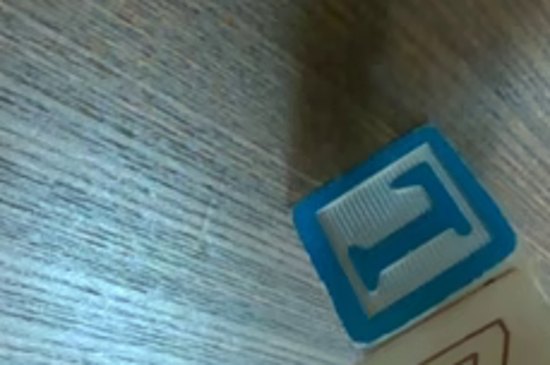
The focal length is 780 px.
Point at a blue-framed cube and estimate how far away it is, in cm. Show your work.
Location: (404, 231)
Edges: (321, 282), (479, 185)
Span in pixels = sqrt((479 - 321)^2 + (282 - 185)^2) = 185 px
True span: about 2.9 cm
Depth = focal length * true span / span in pixels = 780 * 2.9 / 185 = 12.2 cm
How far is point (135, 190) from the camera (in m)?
0.117
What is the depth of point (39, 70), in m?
0.097
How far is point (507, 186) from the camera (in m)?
0.158
